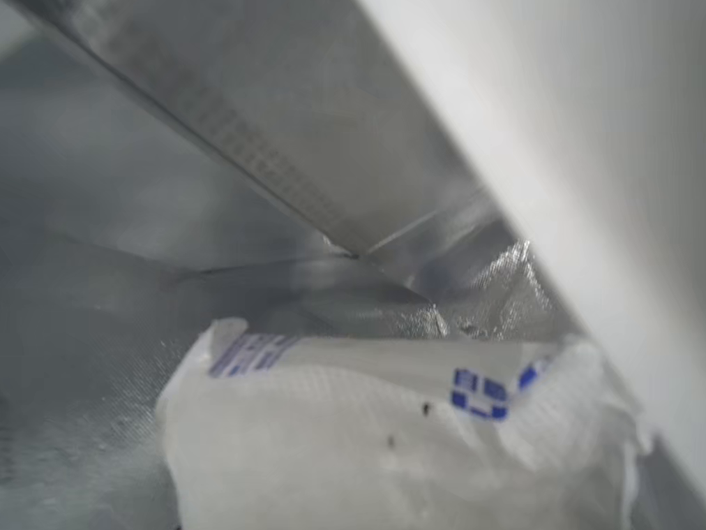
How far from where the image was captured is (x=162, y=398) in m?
0.07

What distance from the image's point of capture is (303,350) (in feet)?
0.23

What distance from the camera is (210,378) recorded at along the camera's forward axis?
6.9 centimetres

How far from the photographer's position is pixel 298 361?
6.9cm

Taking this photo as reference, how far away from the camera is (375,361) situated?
0.224 feet

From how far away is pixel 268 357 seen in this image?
0.07 metres
